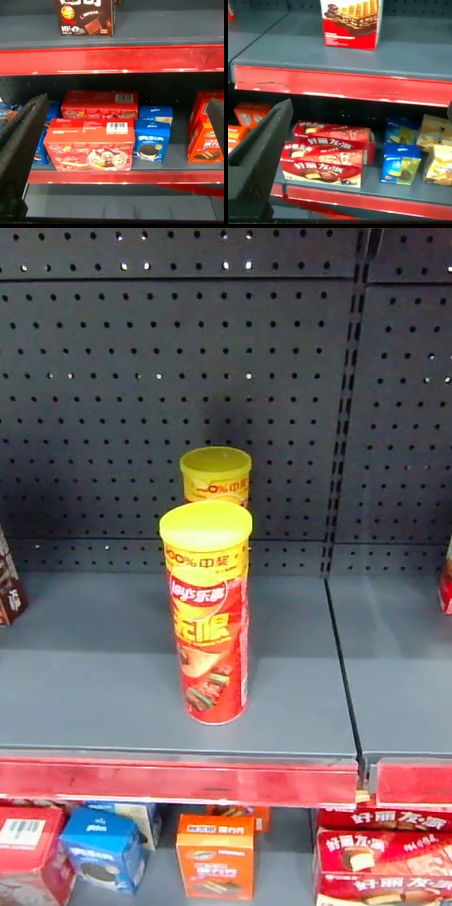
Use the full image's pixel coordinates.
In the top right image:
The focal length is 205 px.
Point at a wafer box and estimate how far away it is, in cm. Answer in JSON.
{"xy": [350, 24], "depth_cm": 36.0}
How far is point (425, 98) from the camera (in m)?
0.323
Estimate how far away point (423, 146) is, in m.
0.732
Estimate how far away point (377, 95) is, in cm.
33.1
